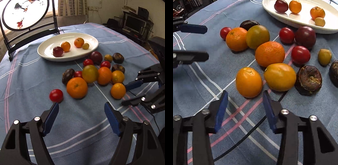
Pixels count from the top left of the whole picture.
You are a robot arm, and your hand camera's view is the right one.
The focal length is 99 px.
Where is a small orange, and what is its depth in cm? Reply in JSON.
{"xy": [248, 82], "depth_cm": 11.0}
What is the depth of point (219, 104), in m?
0.089
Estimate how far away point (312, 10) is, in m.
0.179
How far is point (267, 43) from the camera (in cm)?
13.3
